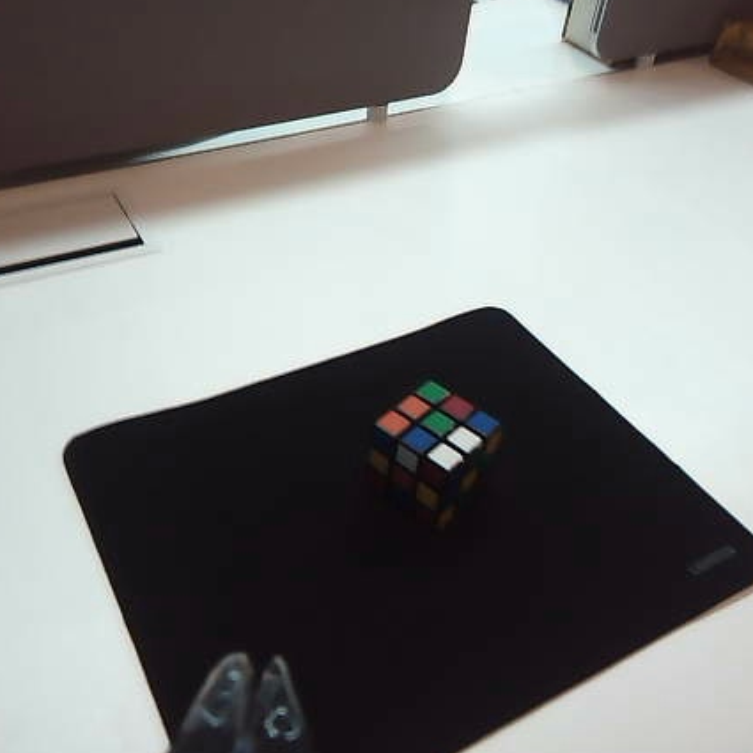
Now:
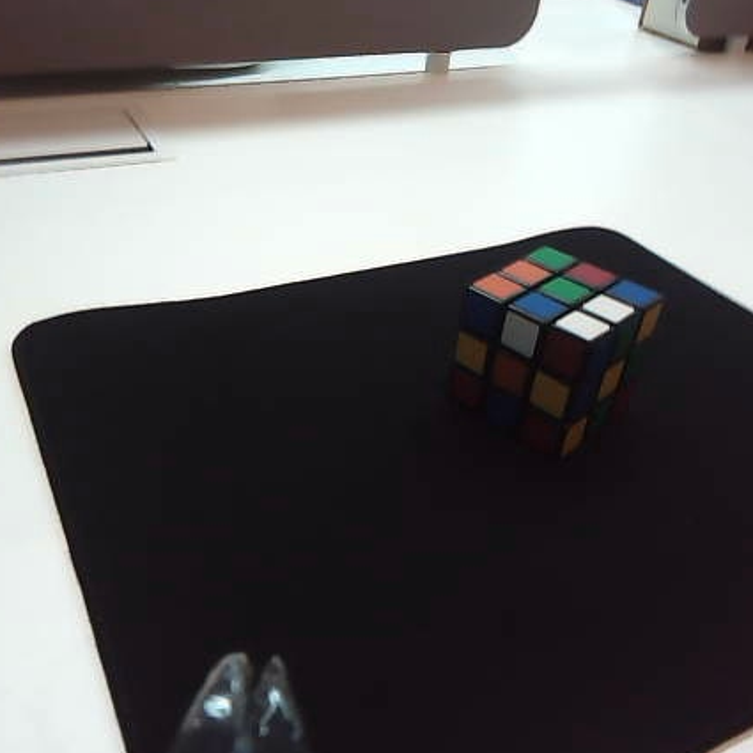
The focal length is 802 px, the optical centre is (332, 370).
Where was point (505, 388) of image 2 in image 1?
[401, 485]
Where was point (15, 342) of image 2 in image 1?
[64, 454]
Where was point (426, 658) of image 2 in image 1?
[344, 682]
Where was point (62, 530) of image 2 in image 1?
[119, 607]
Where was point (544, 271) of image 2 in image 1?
[426, 405]
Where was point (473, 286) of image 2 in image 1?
[377, 423]
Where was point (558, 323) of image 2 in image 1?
[429, 455]
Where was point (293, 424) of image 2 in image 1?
[262, 513]
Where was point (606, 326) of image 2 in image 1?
[460, 457]
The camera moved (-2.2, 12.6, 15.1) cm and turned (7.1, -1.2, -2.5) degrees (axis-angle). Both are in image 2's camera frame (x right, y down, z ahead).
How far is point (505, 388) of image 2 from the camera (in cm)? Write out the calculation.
Same point in image 1: (401, 485)
Lens distortion: small
Without the rotation = (401, 485) rotated by (-7.1, 1.2, 2.5) degrees = (413, 593)
Shift in y = 593 − 388 = 205 px
Pixels from centre = 593 − 370 = 223 px
Depth = (focal length × move down − pixels from centre × move ahead) ÷ shift = (802 × 12.6 − 223 × 15.1) ÷ 205 = (10105.2 − 3367.3) ÷ 205 = 6737.9 ÷ 205 = 32.9 cm
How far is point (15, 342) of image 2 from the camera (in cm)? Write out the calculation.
Same point in image 1: (64, 454)
Lens distortion: small
Without the rotation = (64, 454) rotated by (-7.1, 1.2, 2.5) degrees = (72, 544)
Shift in y = 544 − 342 = 202 px
Pixels from centre = 544 − 370 = 174 px
Depth = (focal length × move down − pixels from centre × move ahead) ÷ shift = (802 × 12.6 − 174 × 15.1) ÷ 202 = (10105.2 − 2627.4) ÷ 202 = 7477.8 ÷ 202 = 37.0 cm
